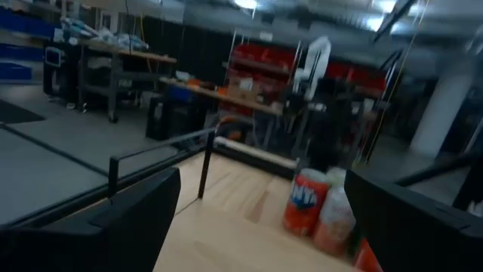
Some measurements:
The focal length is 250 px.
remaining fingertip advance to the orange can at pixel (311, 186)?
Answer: 303 millimeters
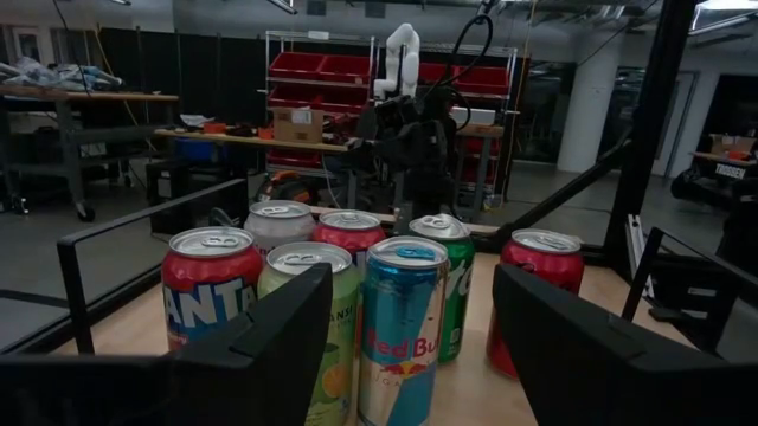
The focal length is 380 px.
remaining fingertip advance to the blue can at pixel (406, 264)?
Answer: 106 millimeters
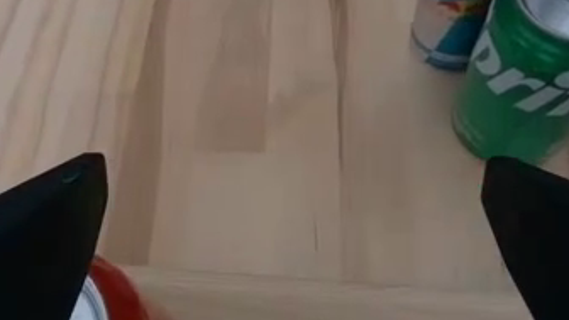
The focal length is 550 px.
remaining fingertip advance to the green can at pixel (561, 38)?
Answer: 126 millimeters
